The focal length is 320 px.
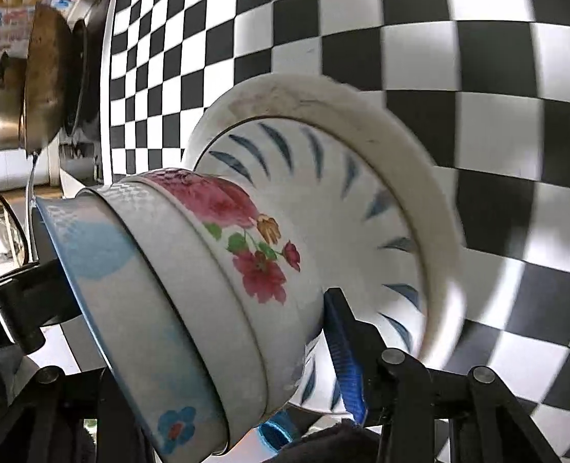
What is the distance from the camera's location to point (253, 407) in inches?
2.96

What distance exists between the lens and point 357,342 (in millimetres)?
86

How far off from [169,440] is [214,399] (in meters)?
0.01

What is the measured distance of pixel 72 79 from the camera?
37.4 cm

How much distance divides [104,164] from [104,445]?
495 millimetres

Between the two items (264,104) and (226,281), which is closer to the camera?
(226,281)

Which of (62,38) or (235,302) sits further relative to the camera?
(62,38)

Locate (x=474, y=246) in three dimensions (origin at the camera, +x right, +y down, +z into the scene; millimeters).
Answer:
(89, 8, 130)

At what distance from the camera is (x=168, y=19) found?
0.27 m

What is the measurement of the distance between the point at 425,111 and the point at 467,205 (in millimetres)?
49

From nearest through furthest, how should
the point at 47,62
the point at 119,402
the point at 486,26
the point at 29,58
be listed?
the point at 119,402 → the point at 486,26 → the point at 29,58 → the point at 47,62

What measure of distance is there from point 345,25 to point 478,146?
0.323 feet

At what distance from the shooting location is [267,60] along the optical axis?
0.19 m

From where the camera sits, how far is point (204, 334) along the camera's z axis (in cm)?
6.5

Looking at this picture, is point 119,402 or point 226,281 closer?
point 119,402

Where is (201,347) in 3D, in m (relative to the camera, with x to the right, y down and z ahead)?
(-0.018, 0.025, 0.064)

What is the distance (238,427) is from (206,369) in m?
0.02

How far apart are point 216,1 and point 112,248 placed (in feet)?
0.83

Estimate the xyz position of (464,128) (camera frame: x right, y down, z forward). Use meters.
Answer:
(0.083, -0.045, 0.123)

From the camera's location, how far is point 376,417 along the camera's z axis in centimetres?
6.4

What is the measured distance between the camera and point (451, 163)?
131 millimetres

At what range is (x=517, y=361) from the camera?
11.7 cm

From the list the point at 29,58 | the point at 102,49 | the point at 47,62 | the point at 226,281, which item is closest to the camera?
the point at 226,281
